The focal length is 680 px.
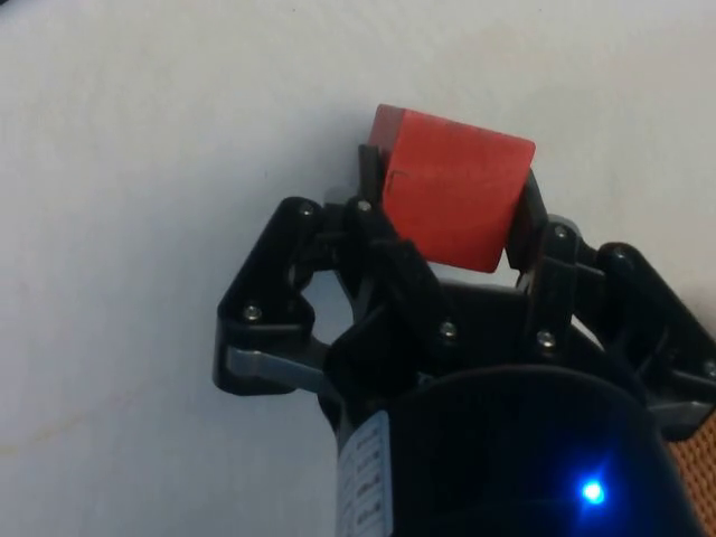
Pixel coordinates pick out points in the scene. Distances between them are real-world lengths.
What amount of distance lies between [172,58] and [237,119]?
0.035 metres

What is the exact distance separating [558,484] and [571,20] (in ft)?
0.860

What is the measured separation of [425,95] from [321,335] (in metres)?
0.125

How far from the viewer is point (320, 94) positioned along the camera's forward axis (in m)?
0.300

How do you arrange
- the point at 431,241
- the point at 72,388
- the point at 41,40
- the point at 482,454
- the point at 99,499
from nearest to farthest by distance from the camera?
1. the point at 482,454
2. the point at 431,241
3. the point at 41,40
4. the point at 72,388
5. the point at 99,499

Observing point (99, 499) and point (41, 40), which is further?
point (99, 499)

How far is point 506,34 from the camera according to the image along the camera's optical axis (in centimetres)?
30.8

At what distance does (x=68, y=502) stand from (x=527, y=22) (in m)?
0.318

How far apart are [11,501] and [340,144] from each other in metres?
0.236

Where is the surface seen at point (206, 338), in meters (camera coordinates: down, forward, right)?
(0.028, 0.327, -0.074)

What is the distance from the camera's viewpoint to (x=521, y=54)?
0.313 metres

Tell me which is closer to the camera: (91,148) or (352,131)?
(91,148)

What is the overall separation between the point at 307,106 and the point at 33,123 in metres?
0.112

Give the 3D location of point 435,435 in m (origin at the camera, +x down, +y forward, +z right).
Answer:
(0.027, 0.118, 0.013)

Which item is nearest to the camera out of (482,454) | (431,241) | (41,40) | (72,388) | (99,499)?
(482,454)

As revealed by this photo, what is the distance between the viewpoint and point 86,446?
0.333 metres

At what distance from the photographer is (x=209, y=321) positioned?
1.066 feet

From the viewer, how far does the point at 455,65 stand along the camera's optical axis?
30.8cm

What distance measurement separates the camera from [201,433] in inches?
13.57

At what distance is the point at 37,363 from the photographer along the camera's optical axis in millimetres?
314

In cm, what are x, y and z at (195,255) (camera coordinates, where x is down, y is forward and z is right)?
(-1.1, 31.2, -7.6)

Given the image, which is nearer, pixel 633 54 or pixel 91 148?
pixel 91 148

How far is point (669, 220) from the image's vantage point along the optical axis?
0.361 metres
